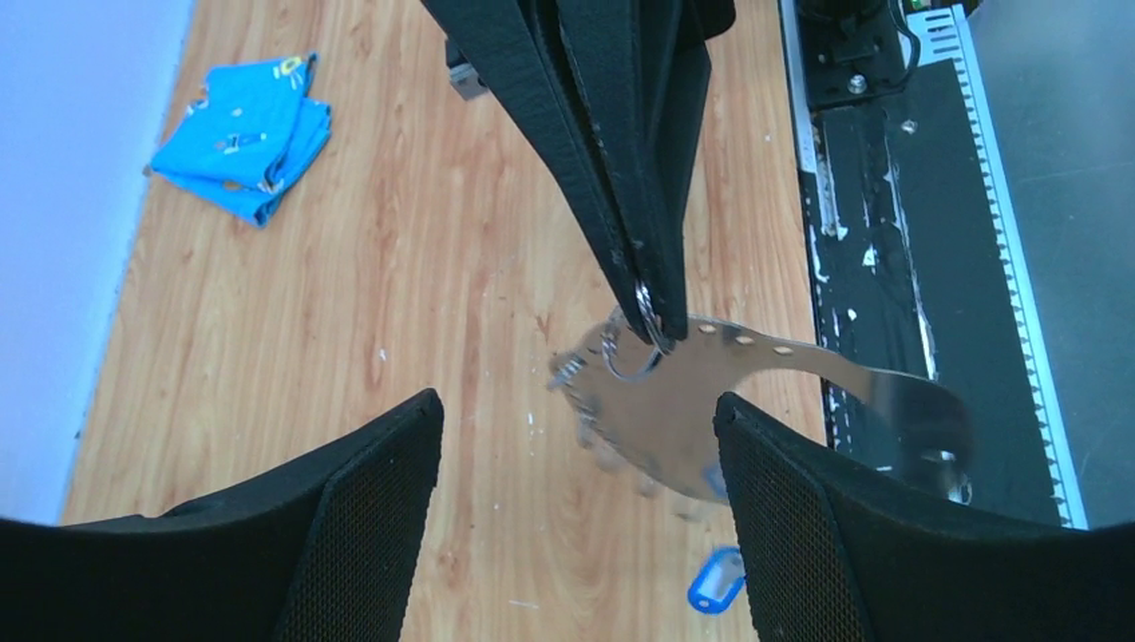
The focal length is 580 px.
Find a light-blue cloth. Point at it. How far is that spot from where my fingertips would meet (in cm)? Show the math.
Where the fingertips would meet: pixel (574, 399), depth ~ 14.9 cm
Light-blue cloth: pixel (242, 147), depth ~ 60.5 cm
Forward = object depth - fingertip depth = 60.5 - 14.9 = 45.6 cm
Right of the fingertips ~ -35.3 cm
Down from the fingertips ~ -20.8 cm
Straight-line distance = sqrt(forward**2 + right**2 + down**2) = sqrt(45.6**2 + (-35.3)**2 + (-20.8)**2) = 61.3 cm
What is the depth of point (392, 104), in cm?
58.9
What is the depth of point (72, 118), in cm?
62.5
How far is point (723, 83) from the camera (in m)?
0.482
